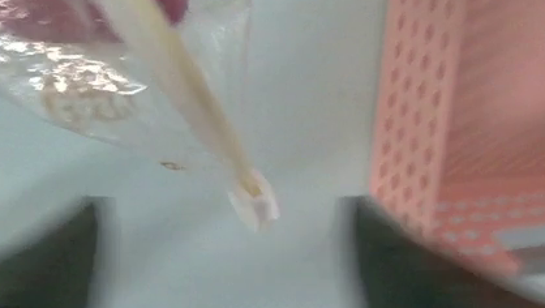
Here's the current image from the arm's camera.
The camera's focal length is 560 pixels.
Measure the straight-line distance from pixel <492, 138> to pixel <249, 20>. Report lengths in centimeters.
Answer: Straight line: 18.9cm.
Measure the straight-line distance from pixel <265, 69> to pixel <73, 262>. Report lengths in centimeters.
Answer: Straight line: 23.8cm.
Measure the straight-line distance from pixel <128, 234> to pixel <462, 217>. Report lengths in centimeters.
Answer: Straight line: 21.0cm.
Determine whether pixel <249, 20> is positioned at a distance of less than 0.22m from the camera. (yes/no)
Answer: no
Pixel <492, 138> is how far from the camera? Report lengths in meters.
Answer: That's 0.389m.
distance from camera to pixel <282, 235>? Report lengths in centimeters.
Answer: Somewhere near 37.2cm.
